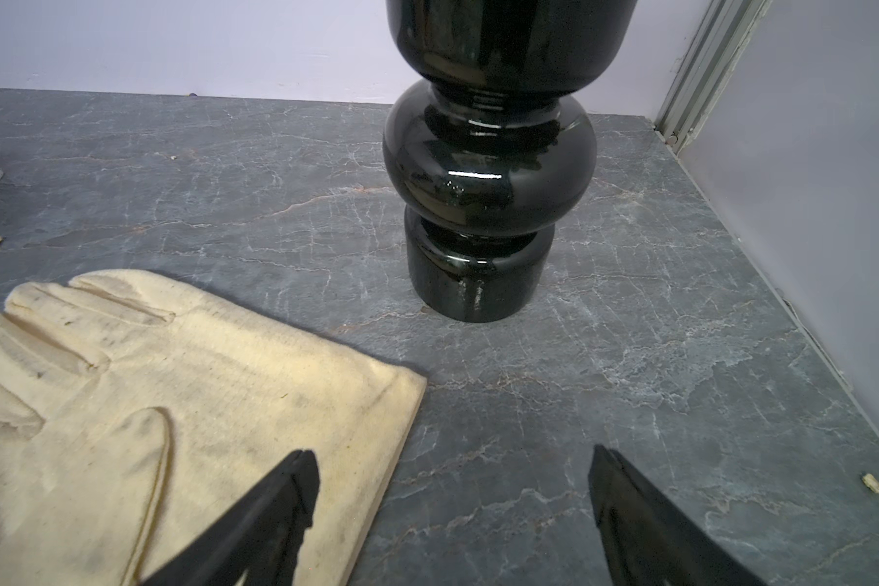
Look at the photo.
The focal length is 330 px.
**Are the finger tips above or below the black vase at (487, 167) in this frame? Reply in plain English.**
The finger tips appear below the black vase at (487, 167) in the frame.

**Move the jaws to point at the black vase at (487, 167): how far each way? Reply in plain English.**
Lining the jaws up with the black vase at (487, 167) requires a translation of 0.6 inches to the right and 2.7 inches up.

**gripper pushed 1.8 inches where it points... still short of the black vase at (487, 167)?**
yes

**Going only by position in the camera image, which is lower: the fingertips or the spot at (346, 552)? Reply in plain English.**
The spot at (346, 552) is lower in the camera image.

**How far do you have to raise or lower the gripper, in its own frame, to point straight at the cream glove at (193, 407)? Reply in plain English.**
The gripper's vertical error to the cream glove at (193, 407), expressed in its own frame, is 1.3 inches down.

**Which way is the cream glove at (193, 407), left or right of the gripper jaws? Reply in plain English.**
Relative to the gripper, the cream glove at (193, 407) is on the left.

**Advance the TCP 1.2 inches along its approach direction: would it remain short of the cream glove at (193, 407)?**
yes

